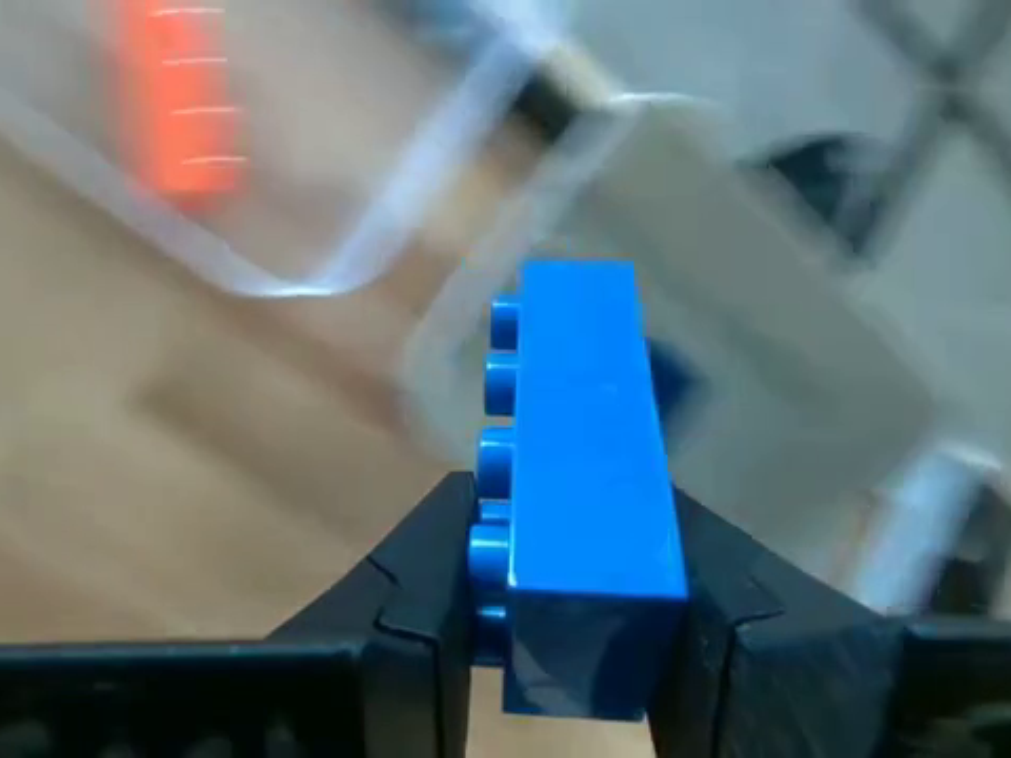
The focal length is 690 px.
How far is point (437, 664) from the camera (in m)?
0.063
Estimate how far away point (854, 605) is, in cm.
6.4
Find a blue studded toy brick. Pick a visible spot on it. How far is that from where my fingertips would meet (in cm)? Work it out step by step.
Where the fingertips would meet: pixel (544, 498), depth ~ 10.9 cm
Blue studded toy brick: pixel (576, 483), depth ~ 7.9 cm
Forward = object depth - fingertip depth = 7.9 - 10.9 = -3.0 cm
Right of the fingertips ~ 0.1 cm
Down from the fingertips ~ -0.7 cm
Distance = sqrt(forward**2 + right**2 + down**2) = sqrt((-3.0)**2 + 0.1**2 + (-0.7)**2) = 3.1 cm
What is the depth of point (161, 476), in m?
0.245
